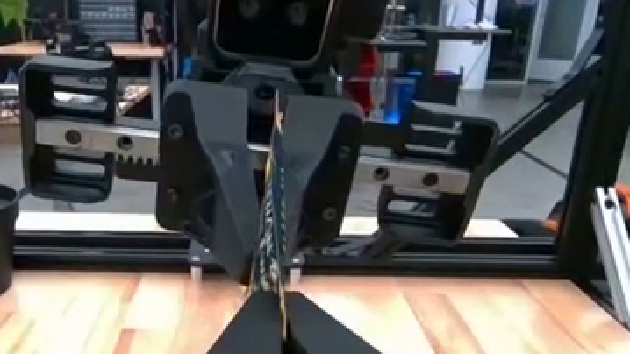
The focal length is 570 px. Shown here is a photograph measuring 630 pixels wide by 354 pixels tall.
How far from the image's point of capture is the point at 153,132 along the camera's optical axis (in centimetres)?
21.9

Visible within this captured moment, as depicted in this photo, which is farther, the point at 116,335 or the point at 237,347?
the point at 116,335

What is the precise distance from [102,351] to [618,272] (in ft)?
1.638

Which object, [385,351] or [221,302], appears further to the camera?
[221,302]

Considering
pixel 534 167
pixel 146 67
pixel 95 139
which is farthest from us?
pixel 534 167

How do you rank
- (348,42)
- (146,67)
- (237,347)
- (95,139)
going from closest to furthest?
(237,347), (95,139), (348,42), (146,67)

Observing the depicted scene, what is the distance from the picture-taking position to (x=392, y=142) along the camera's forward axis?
0.238m

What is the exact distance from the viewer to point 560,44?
5.202 metres

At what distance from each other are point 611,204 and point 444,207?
0.457m

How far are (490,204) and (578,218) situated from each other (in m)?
2.679

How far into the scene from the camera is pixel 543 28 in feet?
16.861

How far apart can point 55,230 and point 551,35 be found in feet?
17.053

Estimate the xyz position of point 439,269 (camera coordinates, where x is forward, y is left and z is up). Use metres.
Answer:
(0.650, -0.135, -0.103)

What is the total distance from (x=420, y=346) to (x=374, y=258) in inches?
5.61

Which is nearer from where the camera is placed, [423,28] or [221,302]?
[221,302]

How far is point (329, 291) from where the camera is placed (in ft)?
1.942

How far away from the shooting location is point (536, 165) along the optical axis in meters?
4.010

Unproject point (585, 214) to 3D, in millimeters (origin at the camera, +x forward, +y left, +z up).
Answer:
(646, -281, -42)

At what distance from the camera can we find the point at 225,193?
172 millimetres

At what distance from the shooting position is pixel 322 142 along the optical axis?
197 mm

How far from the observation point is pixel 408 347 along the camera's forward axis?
19.94 inches

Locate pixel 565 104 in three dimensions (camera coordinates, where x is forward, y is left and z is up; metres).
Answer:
(0.612, -0.244, 0.070)

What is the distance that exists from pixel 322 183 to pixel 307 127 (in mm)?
21
